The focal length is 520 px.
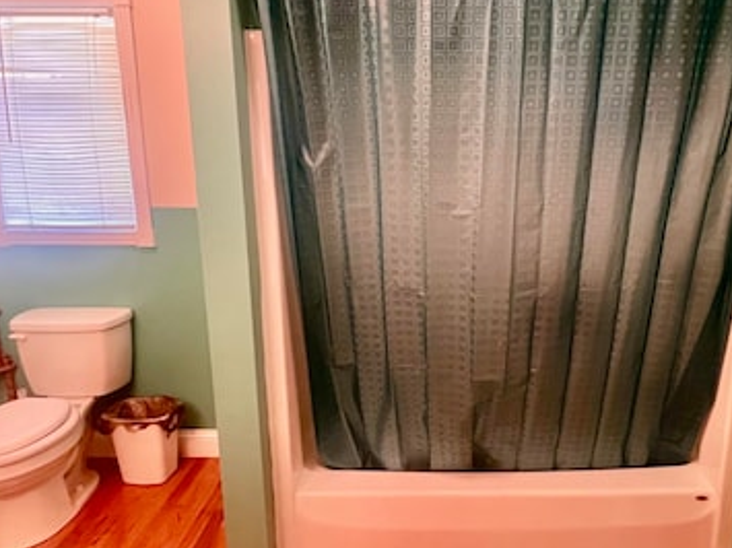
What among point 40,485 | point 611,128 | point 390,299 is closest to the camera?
point 611,128

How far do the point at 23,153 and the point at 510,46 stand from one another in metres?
2.11

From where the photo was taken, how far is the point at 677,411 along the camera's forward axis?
156cm

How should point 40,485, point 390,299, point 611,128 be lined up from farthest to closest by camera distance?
point 40,485, point 390,299, point 611,128

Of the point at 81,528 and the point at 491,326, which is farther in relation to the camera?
the point at 81,528

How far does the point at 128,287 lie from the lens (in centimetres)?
246

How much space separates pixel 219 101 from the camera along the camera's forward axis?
53.1 inches

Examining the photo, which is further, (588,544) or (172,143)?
(172,143)

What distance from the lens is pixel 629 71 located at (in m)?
1.24

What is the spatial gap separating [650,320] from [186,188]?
189 cm

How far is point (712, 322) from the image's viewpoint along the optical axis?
1453 mm

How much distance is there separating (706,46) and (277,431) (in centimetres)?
164

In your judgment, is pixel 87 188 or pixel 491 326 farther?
pixel 87 188

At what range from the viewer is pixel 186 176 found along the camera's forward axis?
7.61ft

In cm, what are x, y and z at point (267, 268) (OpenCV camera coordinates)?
(-27, -2, 154)

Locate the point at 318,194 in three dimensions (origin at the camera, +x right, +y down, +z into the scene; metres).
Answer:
(-0.12, -0.23, 1.49)

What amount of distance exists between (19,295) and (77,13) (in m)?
1.22

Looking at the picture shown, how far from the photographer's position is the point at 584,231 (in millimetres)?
1392

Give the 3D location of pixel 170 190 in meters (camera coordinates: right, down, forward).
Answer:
(-0.81, -0.37, 2.34)

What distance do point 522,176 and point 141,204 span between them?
5.55 feet

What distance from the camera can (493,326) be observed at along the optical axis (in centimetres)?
149

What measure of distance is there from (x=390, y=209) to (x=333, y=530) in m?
1.01

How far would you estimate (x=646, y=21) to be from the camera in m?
1.19
